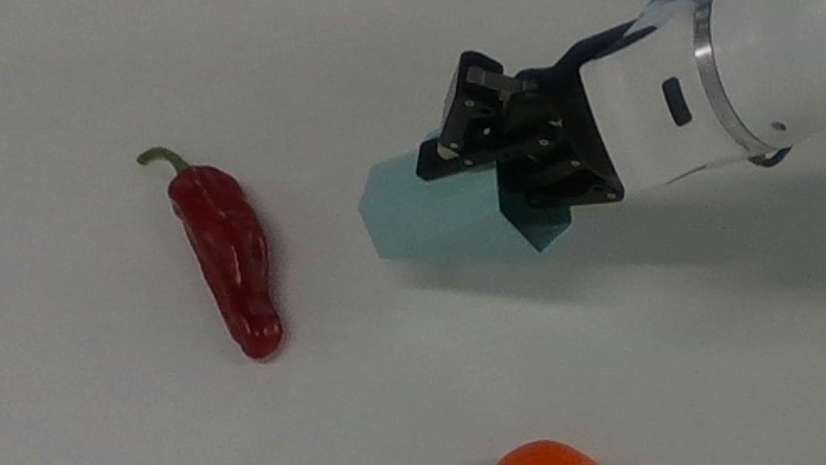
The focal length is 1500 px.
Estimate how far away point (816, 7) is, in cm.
64.3
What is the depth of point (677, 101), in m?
0.68
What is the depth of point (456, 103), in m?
0.77
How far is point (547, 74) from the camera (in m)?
0.76
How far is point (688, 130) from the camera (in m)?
0.69
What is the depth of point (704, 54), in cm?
68.2
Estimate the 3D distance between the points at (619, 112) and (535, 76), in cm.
11.4
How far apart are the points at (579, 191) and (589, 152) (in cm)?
8.9
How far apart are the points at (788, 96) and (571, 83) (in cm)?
12.3
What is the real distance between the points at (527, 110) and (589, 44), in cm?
4.8
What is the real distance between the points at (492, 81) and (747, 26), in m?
0.15
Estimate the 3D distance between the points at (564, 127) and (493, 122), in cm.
7.0
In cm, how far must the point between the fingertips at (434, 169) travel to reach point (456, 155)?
4.5
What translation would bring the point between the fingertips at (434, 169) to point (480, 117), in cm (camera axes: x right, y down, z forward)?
3.0, -2.1, -4.6
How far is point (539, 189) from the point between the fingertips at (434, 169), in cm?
6.5
